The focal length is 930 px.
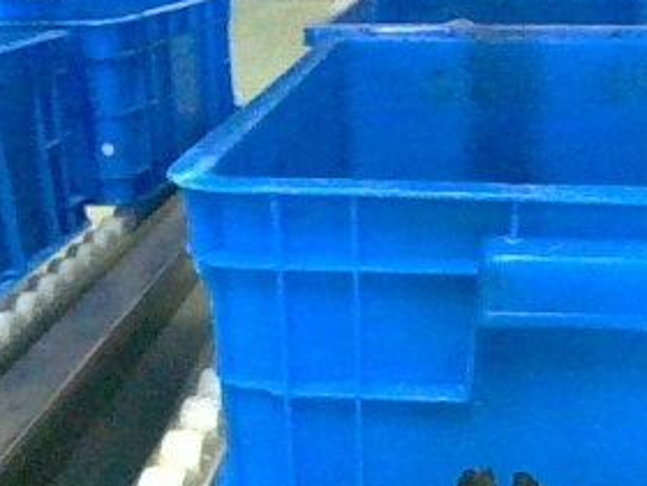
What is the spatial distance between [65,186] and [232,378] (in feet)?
1.572

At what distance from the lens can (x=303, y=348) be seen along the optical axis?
1.093 feet

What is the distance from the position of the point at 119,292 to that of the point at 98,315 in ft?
0.126

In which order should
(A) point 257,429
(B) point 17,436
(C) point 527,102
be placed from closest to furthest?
(A) point 257,429 < (B) point 17,436 < (C) point 527,102

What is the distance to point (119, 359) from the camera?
0.612 metres

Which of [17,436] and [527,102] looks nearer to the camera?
[17,436]

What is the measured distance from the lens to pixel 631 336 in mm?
312

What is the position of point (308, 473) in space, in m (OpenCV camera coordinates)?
(-0.006, 0.090, 0.351)

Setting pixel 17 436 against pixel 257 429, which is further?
pixel 17 436

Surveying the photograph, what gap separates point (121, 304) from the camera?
64.8 centimetres

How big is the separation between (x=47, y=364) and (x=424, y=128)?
1.100 feet

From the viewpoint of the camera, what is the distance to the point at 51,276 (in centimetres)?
71.5

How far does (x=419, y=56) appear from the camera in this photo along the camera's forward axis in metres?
0.708

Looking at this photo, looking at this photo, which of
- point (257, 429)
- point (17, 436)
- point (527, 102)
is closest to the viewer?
point (257, 429)

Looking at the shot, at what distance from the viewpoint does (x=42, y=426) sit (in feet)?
1.672

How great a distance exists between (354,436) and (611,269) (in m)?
0.115

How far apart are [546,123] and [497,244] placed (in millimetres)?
433

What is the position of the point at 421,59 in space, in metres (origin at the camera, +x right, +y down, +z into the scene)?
(0.075, -0.138, 0.709)

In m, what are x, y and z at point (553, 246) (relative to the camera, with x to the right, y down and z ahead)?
(0.076, 0.001, 0.300)

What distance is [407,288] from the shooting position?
1.046 feet

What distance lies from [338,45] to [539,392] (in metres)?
0.425

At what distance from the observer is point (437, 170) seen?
2.407ft
